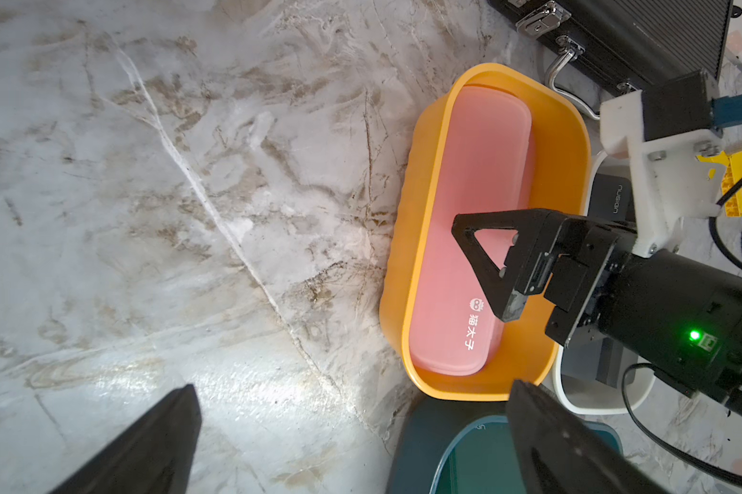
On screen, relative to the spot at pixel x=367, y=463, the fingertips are higher.
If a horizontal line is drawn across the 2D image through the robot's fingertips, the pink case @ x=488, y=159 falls above it.
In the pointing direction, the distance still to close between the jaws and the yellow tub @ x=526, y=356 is 0.150 m.
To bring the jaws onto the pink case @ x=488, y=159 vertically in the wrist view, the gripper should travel 0.006 m up.
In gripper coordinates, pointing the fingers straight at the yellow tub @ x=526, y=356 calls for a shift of 0.160 m right and 0.152 m down.
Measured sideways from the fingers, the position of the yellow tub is 0.160 m right.
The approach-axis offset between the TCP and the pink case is 0.208 m.
